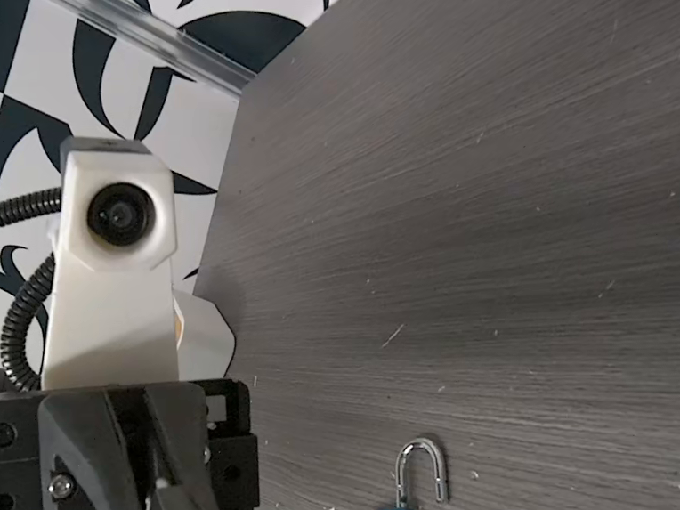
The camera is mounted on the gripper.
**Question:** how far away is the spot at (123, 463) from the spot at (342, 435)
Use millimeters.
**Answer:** They're about 271mm apart.

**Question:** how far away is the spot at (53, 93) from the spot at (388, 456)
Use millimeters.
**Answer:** They're about 656mm apart.

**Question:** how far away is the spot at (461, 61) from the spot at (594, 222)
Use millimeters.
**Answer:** They're about 177mm apart.

